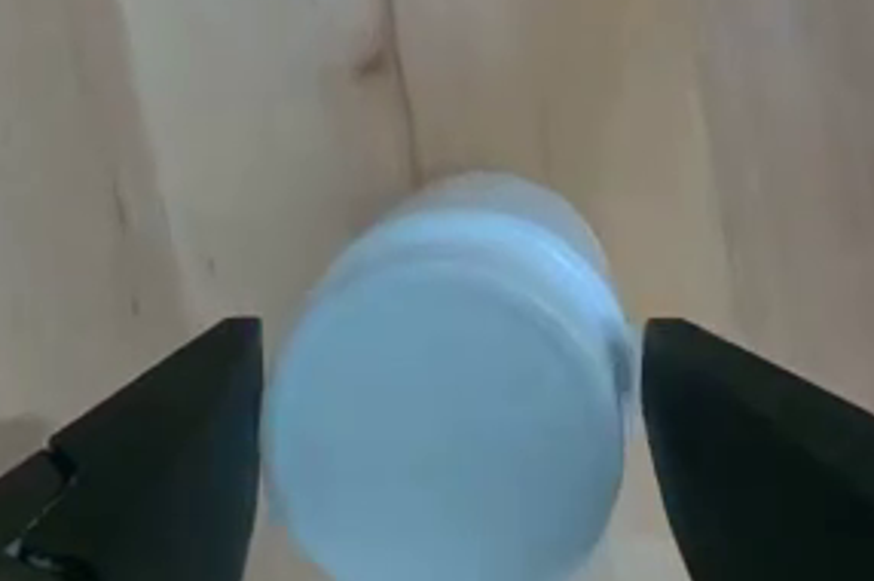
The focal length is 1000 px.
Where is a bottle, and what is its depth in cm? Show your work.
Position in the image: (447, 408)
Edges: (294, 328), (623, 460)
Span in the image = sqrt((623 - 294)^2 + (460 - 328)^2) = 354 px
True span ≈ 3.3 cm
Depth = focal length * true span / span in the image = 1000 * 3.3 / 354 = 9.3 cm
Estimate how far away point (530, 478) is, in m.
0.093
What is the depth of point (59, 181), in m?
0.172
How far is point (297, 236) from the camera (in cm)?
16.6
